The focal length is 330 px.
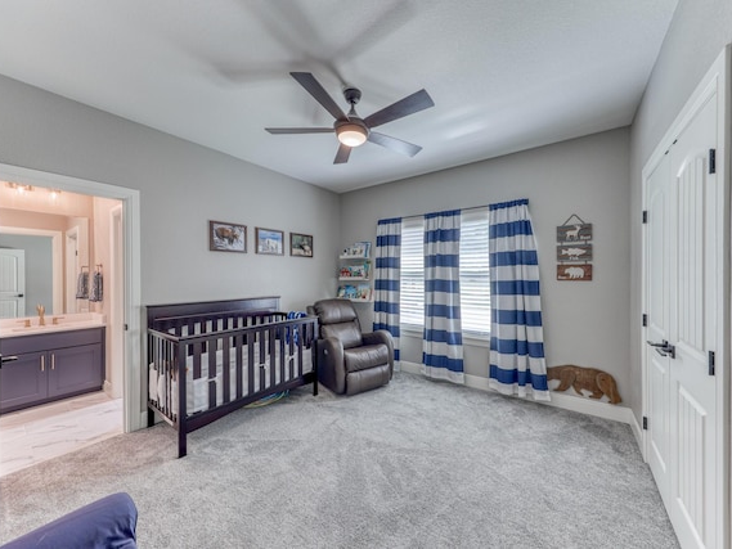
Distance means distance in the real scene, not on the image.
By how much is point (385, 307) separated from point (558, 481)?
2.70m

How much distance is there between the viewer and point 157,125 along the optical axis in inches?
116

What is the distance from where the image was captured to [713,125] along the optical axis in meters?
1.19

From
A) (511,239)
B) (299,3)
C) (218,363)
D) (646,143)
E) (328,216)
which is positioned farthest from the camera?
(328,216)

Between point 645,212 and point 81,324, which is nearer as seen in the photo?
point 645,212

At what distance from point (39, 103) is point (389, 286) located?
3583 millimetres

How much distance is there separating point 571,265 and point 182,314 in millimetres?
3740

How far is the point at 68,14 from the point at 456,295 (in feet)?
12.1

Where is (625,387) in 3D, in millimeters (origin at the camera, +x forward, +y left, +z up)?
(2820, -2288, -995)

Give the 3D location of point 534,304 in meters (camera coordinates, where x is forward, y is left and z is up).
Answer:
(3.24, -1.69, -0.30)

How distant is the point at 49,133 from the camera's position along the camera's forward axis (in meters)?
2.45

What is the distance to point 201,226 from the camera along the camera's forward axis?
11.0 ft

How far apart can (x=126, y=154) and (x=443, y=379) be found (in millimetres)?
3889

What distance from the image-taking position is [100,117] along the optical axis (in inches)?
106

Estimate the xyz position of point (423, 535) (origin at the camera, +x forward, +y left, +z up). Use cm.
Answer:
(165, -30, -132)

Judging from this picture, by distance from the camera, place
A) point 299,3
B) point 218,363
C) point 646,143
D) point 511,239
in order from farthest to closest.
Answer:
1. point 511,239
2. point 218,363
3. point 646,143
4. point 299,3

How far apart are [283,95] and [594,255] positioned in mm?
2997

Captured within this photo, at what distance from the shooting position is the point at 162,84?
7.57 ft

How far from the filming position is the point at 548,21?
1.69 metres

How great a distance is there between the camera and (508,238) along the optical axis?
134 inches

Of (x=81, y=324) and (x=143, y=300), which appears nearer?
(x=143, y=300)

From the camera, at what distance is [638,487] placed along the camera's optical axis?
194 cm

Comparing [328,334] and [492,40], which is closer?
[492,40]
